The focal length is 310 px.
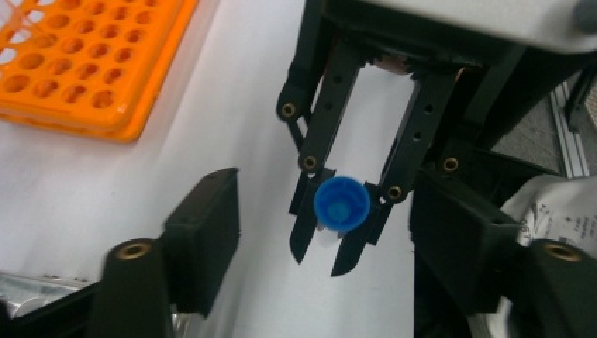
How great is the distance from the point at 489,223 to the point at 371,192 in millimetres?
65

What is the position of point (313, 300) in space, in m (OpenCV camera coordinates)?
(0.011, 0.101, 0.234)

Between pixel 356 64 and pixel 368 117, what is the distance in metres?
0.20

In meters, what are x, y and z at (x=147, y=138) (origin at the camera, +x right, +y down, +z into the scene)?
(-0.137, -0.028, 0.275)

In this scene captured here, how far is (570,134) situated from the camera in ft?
3.72

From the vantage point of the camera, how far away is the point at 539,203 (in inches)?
13.32

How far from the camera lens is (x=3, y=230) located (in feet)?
0.77

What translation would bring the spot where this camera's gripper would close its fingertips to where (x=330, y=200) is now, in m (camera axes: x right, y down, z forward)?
(0.000, 0.003, -0.016)

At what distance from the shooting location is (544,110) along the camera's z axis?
1.19 metres

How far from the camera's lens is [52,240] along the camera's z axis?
236 mm

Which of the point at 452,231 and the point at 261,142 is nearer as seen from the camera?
the point at 452,231

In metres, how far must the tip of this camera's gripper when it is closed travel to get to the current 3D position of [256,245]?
0.15

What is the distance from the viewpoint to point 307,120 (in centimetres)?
12.6

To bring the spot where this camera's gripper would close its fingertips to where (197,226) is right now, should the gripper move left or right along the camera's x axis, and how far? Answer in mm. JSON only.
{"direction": "left", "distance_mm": 32}

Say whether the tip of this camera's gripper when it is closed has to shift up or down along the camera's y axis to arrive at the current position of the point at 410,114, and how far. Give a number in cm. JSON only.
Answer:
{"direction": "up", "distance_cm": 2.7}

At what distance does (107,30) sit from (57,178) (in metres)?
0.13

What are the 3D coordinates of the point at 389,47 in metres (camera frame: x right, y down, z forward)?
(0.030, -0.040, 0.101)

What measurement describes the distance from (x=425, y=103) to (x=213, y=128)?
21.6cm

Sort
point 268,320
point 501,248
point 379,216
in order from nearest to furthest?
point 501,248, point 379,216, point 268,320

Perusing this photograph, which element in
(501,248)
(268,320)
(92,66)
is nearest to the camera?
(501,248)

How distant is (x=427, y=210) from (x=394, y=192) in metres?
0.03

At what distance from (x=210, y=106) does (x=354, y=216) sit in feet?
0.77

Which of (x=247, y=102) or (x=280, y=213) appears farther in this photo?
(x=247, y=102)

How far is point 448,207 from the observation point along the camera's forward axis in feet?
0.27

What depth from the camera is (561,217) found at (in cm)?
32.6

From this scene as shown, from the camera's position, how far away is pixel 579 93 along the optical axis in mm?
1133

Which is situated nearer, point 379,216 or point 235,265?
point 379,216
